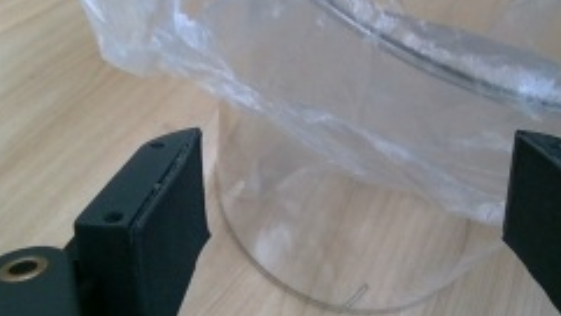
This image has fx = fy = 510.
From the lens, the spot at pixel (77, 203) is about 24.1cm away.
Measured from the camera, the spot at pixel (471, 307) is 24.5cm away.
From the viewpoint of this photo, the spot at pixel (57, 173) is 24.8cm away.
In camera coordinates, the spot at pixel (31, 184) has a depth of 24.2cm.
From the viewpoint of this photo, the spot at pixel (36, 101) is 27.0cm away.
